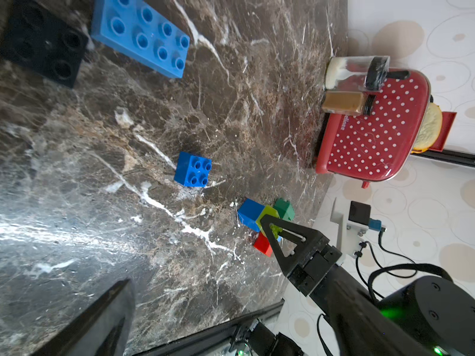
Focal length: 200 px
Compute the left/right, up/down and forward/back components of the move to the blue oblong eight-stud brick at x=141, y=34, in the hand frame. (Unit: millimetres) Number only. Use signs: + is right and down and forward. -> -60, -109, 100
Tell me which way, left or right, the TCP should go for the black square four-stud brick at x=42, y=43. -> left
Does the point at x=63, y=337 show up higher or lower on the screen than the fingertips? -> lower
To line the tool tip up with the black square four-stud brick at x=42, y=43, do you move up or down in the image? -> up
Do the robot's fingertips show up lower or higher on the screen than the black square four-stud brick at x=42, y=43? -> lower
